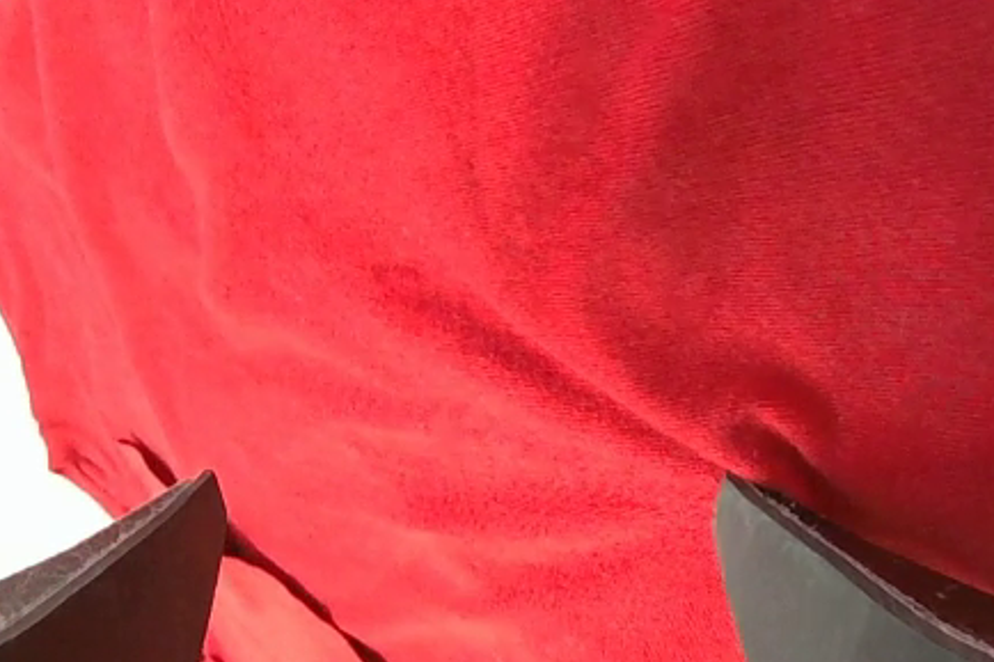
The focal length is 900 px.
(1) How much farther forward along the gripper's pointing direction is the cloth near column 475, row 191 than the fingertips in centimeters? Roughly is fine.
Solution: 4 centimeters
